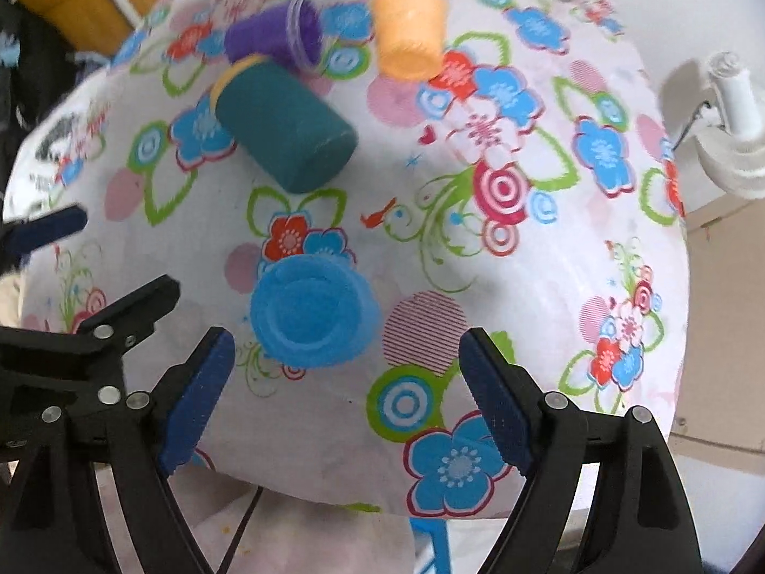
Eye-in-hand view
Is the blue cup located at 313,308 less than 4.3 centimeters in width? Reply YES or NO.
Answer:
NO
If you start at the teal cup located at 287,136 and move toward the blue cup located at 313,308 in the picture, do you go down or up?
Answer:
Down
